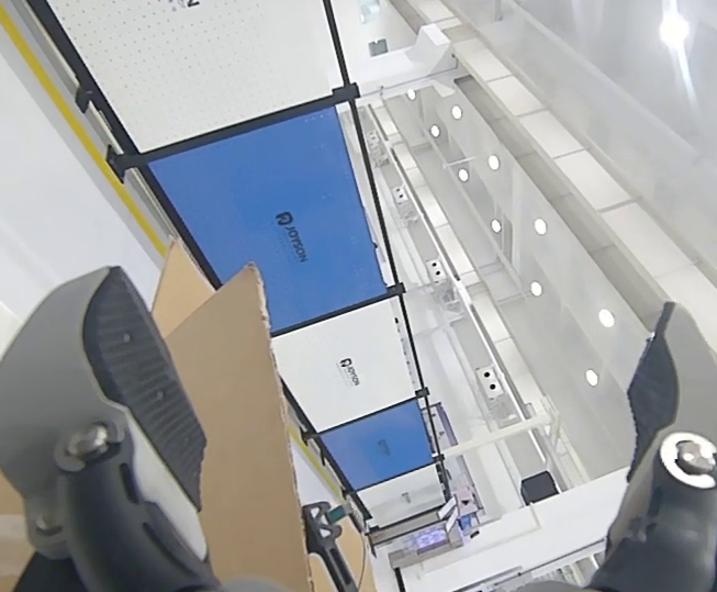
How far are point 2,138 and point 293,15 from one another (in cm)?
119.7

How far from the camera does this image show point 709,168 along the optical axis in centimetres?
516.2

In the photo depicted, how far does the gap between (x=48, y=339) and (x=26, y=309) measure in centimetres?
169.1

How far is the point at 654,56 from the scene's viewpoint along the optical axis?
17.410ft

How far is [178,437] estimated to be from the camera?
104 mm

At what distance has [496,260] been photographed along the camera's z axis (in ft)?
26.352

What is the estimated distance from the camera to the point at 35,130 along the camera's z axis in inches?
73.33

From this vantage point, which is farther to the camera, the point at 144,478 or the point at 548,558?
the point at 548,558

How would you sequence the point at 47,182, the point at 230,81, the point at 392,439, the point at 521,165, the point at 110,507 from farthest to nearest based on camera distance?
the point at 521,165 > the point at 392,439 > the point at 230,81 > the point at 47,182 > the point at 110,507

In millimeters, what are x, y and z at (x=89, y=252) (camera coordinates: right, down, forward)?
(-986, -163, 1981)

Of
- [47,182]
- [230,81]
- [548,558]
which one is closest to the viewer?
[47,182]

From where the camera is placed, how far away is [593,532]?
5.597 metres

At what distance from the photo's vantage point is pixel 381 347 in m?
3.925

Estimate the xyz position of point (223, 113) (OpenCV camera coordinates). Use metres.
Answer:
(-0.613, -0.834, 2.410)

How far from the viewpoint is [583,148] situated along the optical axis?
6785 mm

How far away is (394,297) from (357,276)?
1.208 feet

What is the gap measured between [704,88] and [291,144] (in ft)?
15.249

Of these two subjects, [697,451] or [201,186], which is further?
[201,186]

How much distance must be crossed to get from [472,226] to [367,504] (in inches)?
175.09

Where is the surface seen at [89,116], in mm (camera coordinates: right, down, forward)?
(-1184, -790, 2348)

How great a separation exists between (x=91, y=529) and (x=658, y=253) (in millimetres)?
6890

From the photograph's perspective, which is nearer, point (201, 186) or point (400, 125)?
point (201, 186)

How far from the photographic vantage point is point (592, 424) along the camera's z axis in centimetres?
671.0
